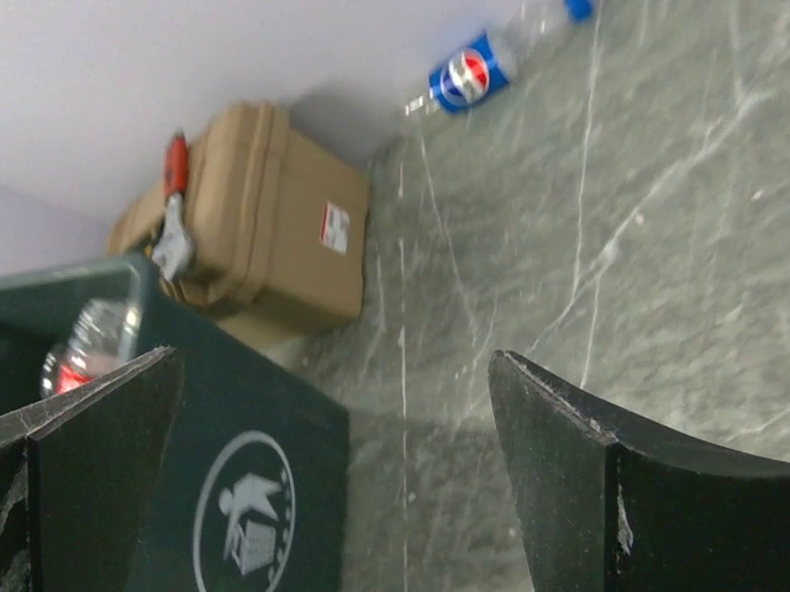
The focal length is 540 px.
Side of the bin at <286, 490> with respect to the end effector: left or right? left
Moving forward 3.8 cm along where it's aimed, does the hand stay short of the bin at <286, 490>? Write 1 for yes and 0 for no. 1
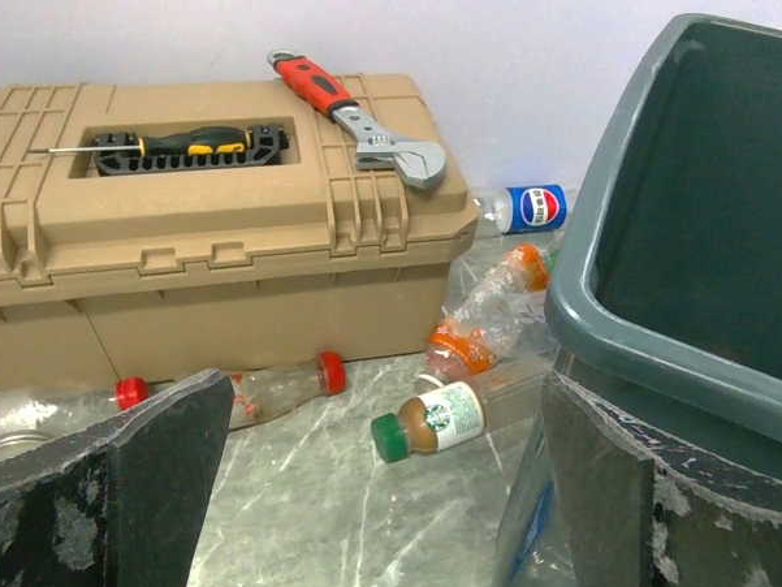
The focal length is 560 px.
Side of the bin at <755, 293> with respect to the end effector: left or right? right
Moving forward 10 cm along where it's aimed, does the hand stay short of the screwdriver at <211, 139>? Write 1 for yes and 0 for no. 1
